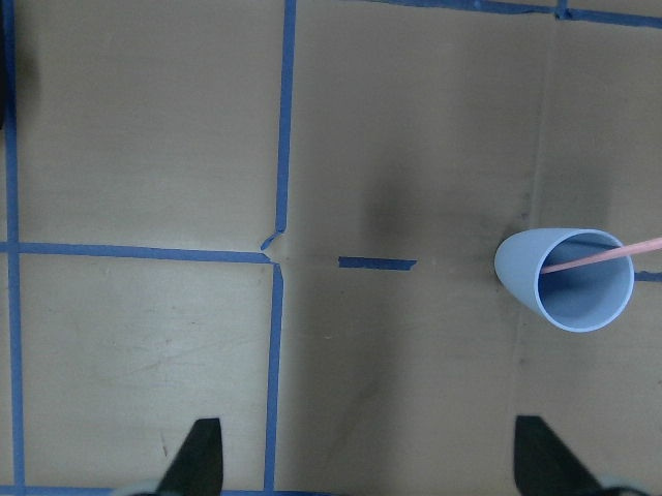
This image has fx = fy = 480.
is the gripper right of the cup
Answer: No.
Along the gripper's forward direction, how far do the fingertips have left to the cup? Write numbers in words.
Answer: Ten inches.
